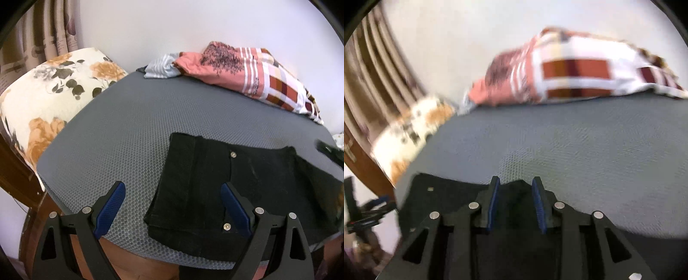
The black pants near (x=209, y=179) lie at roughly 17.1 cm from the camera.
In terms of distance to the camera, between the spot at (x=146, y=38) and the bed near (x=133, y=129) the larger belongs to the spot at (x=146, y=38).
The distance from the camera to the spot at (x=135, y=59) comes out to 57.4 cm.
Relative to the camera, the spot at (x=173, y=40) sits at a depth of 46.9 cm.
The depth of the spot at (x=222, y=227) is 13.3 cm.
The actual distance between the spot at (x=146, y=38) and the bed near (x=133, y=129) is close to 52.8 cm.
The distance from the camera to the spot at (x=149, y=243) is 13.8 cm.
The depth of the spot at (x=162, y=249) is 13.4 cm.
